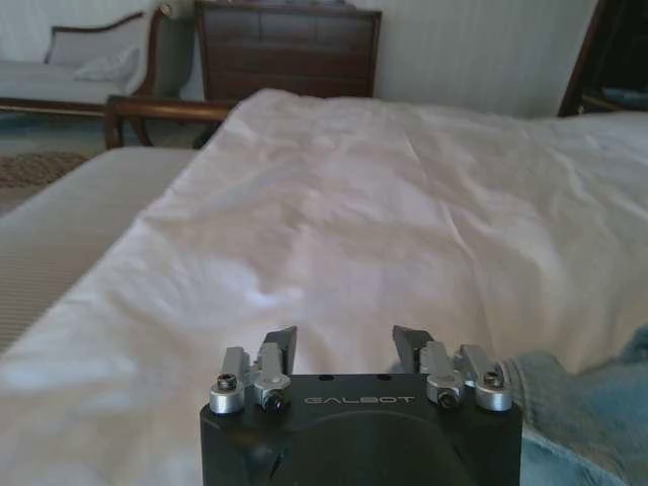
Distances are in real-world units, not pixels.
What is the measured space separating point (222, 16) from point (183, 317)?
8.771ft

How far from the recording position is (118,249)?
0.472 meters

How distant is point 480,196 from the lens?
69.0cm

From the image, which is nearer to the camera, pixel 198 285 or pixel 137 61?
pixel 198 285

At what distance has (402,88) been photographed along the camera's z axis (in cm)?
320.7

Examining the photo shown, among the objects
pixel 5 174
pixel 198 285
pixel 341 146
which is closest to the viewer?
pixel 198 285

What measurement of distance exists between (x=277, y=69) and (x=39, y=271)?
2316 mm

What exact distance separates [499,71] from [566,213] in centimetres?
299.3

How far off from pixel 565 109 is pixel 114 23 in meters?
3.536

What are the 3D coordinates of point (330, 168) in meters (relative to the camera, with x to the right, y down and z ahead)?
(0.010, -0.153, 0.767)

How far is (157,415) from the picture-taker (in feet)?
0.975

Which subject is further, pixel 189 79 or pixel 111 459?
pixel 189 79

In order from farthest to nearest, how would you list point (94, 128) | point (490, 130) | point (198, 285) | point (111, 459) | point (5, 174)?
point (94, 128), point (5, 174), point (490, 130), point (198, 285), point (111, 459)

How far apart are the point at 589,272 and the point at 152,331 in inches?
19.84

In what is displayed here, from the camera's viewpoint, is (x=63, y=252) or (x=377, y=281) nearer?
(x=377, y=281)

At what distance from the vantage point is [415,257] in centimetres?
48.7

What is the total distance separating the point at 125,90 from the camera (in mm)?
2546

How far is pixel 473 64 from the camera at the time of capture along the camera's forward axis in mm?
3106

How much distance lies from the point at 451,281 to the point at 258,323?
0.222 metres

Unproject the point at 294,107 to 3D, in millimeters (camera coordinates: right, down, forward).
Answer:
(-90, -405, 1149)

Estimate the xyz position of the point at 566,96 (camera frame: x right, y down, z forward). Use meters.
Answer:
(1.914, -1.205, 3.140)

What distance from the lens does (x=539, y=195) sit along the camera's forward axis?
0.711 metres

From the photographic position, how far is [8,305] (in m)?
0.644
